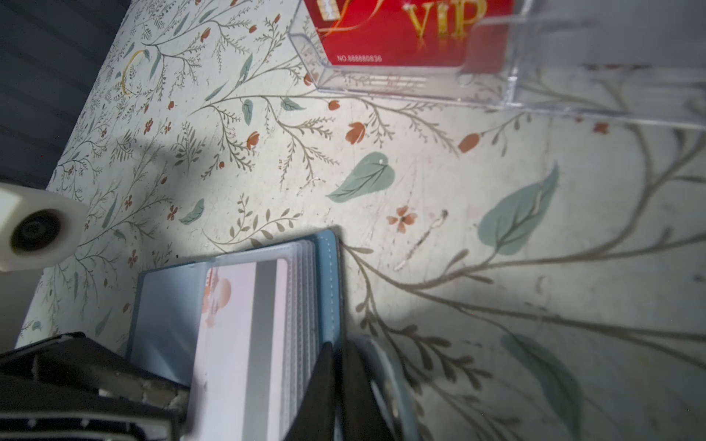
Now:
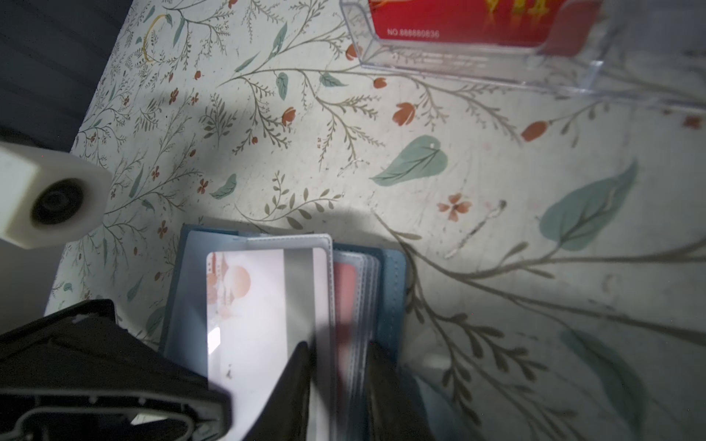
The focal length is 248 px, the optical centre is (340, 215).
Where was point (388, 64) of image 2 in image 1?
[341, 87]
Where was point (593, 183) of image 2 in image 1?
[522, 189]
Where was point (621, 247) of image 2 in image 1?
[550, 248]
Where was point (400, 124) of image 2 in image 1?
[352, 142]
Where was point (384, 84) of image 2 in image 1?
[337, 106]
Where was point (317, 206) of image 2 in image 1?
[278, 226]
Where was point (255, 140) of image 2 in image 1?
[222, 165]
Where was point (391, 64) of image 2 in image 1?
[343, 88]
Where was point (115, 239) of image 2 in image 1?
[86, 271]
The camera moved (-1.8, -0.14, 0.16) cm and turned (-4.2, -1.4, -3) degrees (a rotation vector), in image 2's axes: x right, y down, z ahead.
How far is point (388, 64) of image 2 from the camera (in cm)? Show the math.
Same point in image 1: (341, 87)
Lens distortion: small, but non-square pixels can throw off triangulation
Estimated depth ≈ 13.0 cm
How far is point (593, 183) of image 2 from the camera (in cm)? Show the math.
Same point in image 1: (522, 189)
Lens distortion: small
With the camera's turn undone = (522, 189) rotated by (4.2, 1.4, 3) degrees = (535, 180)
Parallax in x = 535 - 593 = -58 px
Pixels from centre = 535 - 340 = 195 px
Depth = (focal length × move right - pixels from centre × move ahead) / parallax = (248 × (-1.8) - 195 × 0.16) / (-58) = (-446.4 - 31.2) / (-58) = -477.6 / (-58) = 8.2 cm
